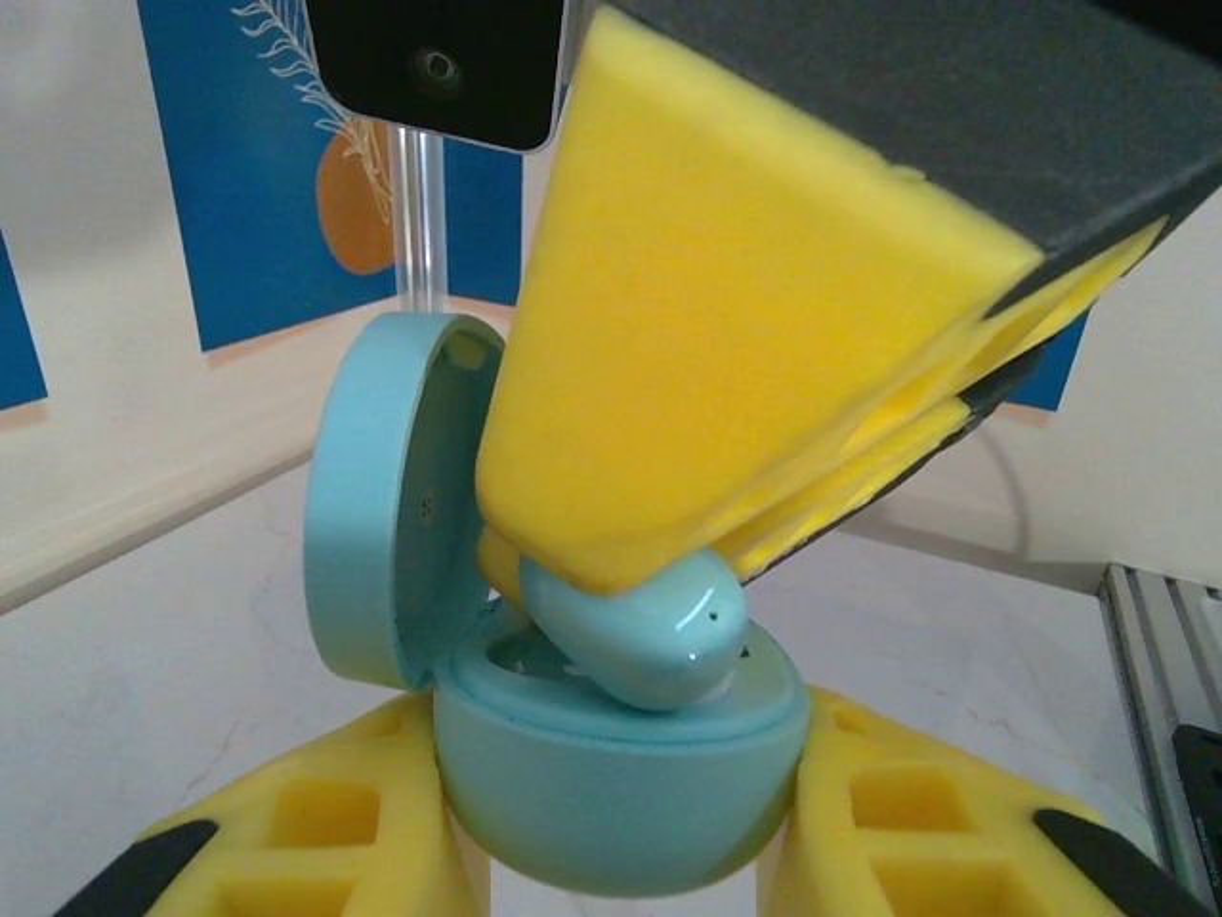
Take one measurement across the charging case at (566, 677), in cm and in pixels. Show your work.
Physical size ≈ 5.3 cm
Endpoints: (325, 409), (737, 866)
Apparent size = √((737 - 325)² + (866 - 409)²) = 615 px
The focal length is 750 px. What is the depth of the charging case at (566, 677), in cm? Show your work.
Distance from the camera = focal length · physical size / apparent size = 750 · 5.3 / 615 = 6.5 cm
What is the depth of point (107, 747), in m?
0.41
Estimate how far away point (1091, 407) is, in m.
0.61
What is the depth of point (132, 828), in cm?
36.9
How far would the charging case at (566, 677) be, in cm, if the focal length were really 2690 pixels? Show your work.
Distance from the camera = focal length · physical size / apparent size = 2690 · 5.3 / 615 = 23.2 cm
